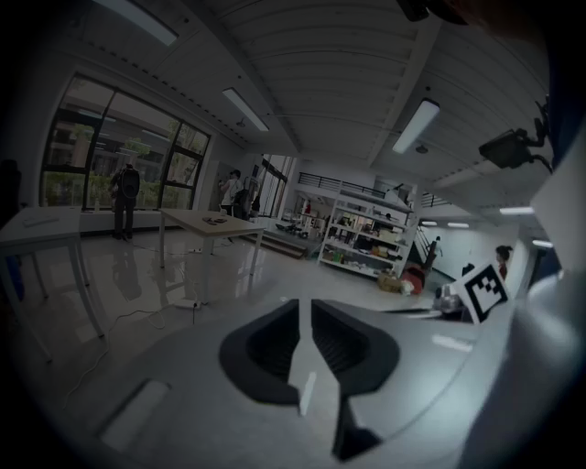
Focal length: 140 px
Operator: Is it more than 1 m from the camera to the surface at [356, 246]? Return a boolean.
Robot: true
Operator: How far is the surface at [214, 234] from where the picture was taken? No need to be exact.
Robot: roughly 1.0 m
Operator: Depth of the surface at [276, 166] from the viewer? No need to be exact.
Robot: roughly 4.9 m
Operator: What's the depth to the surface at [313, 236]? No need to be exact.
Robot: roughly 4.4 m
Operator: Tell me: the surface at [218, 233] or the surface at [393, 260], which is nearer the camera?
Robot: the surface at [218, 233]
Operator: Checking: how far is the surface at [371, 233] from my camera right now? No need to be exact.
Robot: roughly 2.7 m
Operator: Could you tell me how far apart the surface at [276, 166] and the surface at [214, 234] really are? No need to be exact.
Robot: roughly 4.6 m
